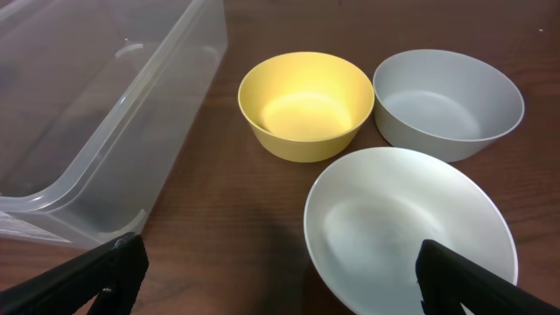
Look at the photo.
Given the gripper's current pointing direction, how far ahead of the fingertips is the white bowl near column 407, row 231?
around 0.101 meters

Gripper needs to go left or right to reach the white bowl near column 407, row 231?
right

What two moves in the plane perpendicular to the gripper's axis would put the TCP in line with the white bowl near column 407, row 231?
0.098 meters right / 0.070 meters down

